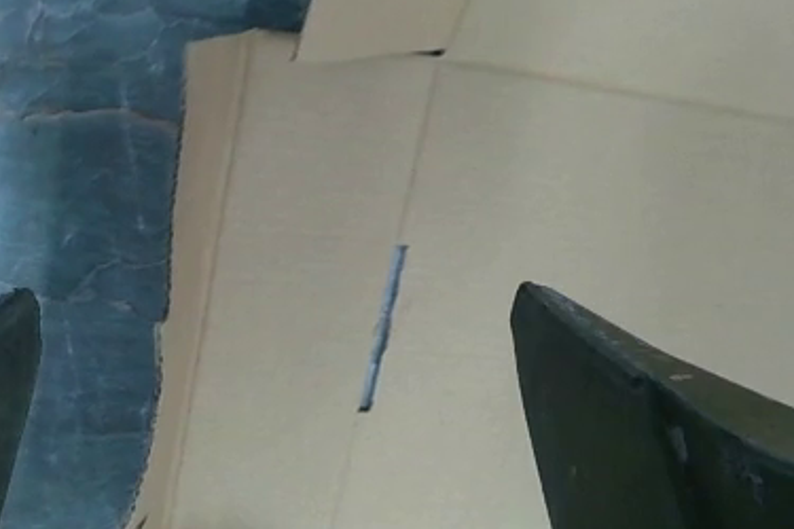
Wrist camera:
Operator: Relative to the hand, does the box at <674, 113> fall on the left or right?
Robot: right
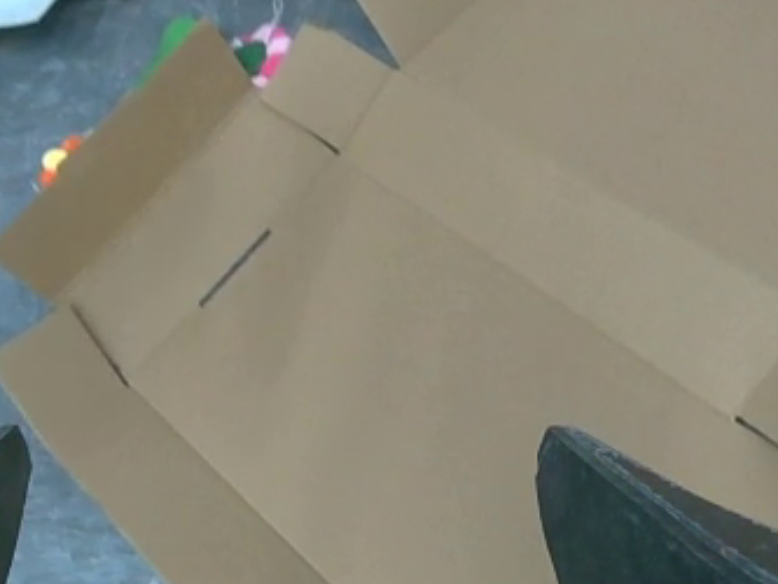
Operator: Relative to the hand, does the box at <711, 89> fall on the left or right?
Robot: right
